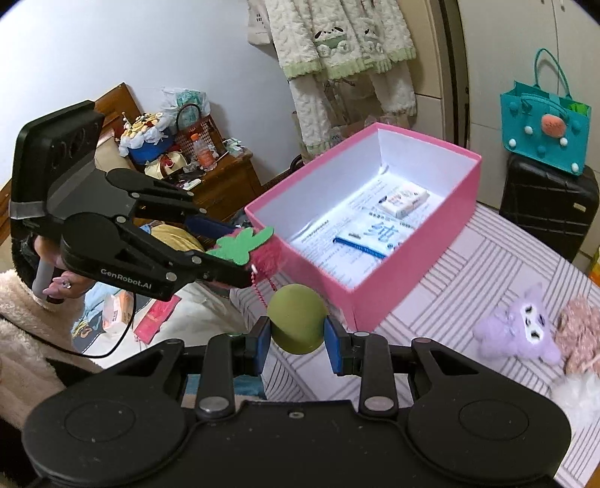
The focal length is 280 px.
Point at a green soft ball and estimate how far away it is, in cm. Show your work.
Pixel: (296, 312)
Edges: (291, 353), (301, 284)
Apparent span = sqrt((301 - 291)^2 + (353 - 284)^2) = 70 px
Actual span: about 3.7 cm
Depth = focal length * actual span / apparent span = 280 * 3.7 / 70 = 14.8 cm
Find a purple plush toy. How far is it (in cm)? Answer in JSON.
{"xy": [517, 331], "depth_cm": 22.5}
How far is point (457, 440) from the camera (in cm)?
3.9
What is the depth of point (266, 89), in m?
1.332
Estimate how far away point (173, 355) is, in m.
0.078
